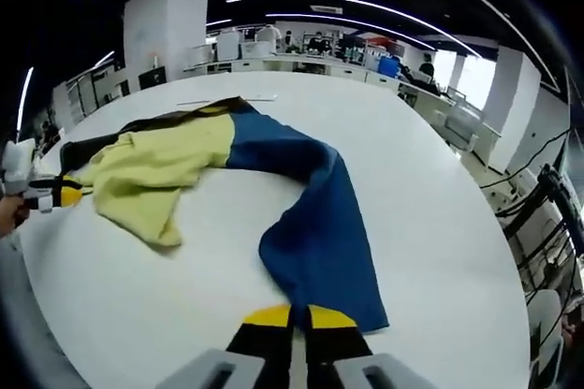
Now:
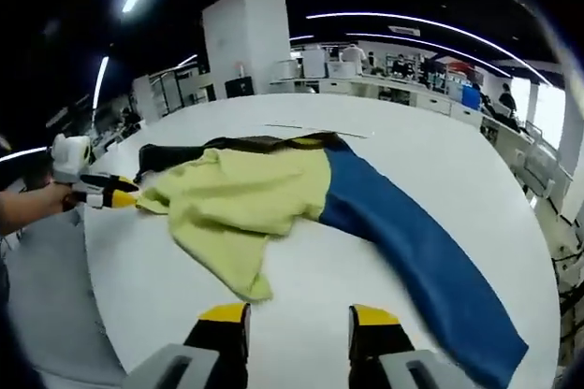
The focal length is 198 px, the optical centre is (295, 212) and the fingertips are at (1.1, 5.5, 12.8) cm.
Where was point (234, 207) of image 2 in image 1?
[147, 171]
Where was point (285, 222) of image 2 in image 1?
[194, 173]
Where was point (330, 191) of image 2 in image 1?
[234, 142]
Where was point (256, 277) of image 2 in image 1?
[166, 227]
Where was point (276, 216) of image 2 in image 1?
[185, 171]
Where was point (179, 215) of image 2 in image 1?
[101, 190]
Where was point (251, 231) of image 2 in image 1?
[163, 187]
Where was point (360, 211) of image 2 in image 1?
[264, 153]
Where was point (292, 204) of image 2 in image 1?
[199, 158]
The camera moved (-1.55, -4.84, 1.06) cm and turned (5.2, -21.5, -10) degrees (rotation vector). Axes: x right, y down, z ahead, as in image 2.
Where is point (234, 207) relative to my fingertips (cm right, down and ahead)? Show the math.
Same point in image 1: (147, 171)
Lens distortion: too large to triangulate
Depth by eye ≈ 24.8 cm
Right of the camera ≈ -7.9 cm
Down from the camera ≈ -0.7 cm
Offset = (right, down, depth) - fingertips = (-7.9, -0.7, 24.8) - (1.1, 5.5, 12.8) = (-9.0, -6.2, 12.0) cm
If I closed now, would that point be between the fingertips? no
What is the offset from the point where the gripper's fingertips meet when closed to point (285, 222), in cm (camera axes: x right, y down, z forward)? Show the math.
Same point in image 1: (194, 173)
Lens distortion: too large to triangulate
Depth by eye ≈ 22.2 cm
Right of the camera = (x - centre x) × depth / focal length = (285 - 295) × 22.2 / 198 = -1.1 cm
Down from the camera = (y - centre y) × depth / focal length = (222 - 212) × 22.2 / 198 = 1.1 cm
Offset = (right, down, depth) - fingertips = (-1.1, 1.1, 22.2) - (1.1, 5.5, 12.8) = (-2.2, -4.4, 9.4) cm
If I closed now, would that point be between the fingertips? no
